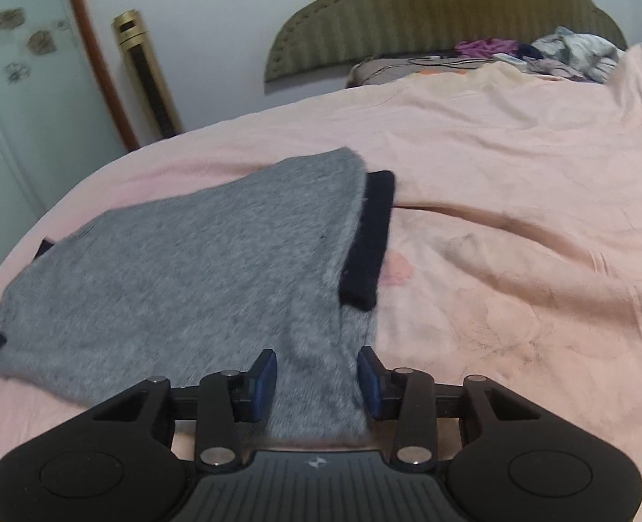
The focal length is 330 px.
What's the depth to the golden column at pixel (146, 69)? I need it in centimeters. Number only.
106.2
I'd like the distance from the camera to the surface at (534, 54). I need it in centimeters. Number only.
98.0
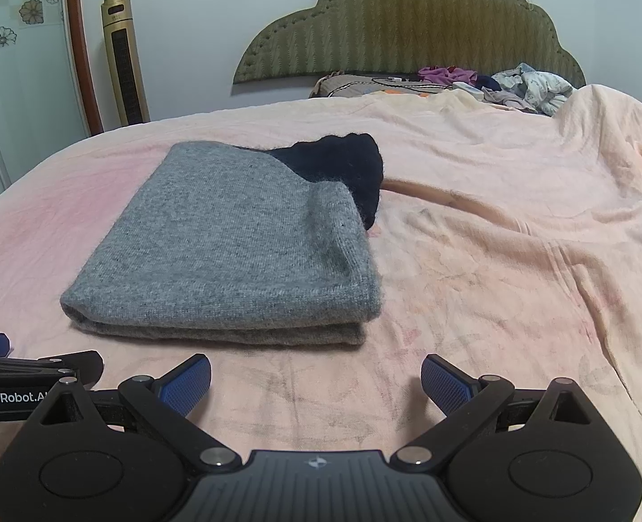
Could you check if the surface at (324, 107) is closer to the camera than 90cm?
Yes
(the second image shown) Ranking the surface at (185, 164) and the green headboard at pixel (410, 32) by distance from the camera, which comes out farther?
green headboard at pixel (410, 32)
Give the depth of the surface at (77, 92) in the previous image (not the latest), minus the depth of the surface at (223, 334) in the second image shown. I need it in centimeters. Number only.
89.5
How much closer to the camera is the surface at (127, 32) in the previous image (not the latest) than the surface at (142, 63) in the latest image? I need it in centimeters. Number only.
27.2
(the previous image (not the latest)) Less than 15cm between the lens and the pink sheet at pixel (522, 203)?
No
